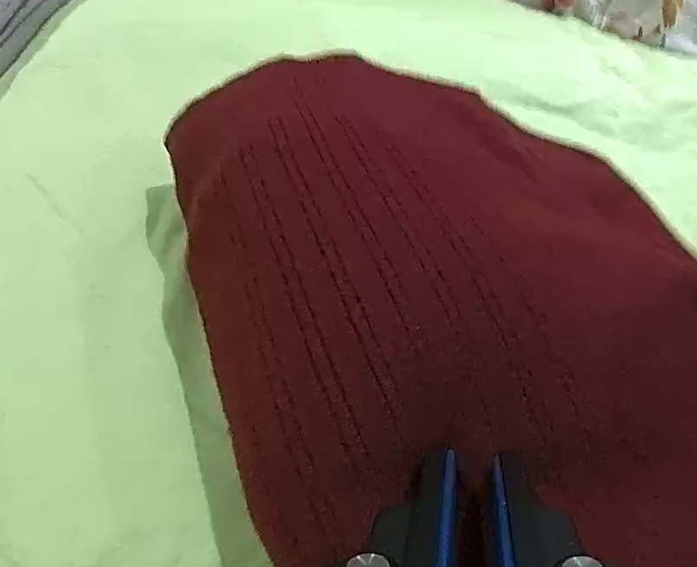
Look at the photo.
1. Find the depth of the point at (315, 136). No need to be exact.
20 centimeters
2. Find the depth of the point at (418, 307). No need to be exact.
15 centimeters
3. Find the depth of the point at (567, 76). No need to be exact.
44 centimeters
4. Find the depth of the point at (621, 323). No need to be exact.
16 centimeters
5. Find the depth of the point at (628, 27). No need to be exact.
54 centimeters
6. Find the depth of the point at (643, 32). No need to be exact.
54 centimeters
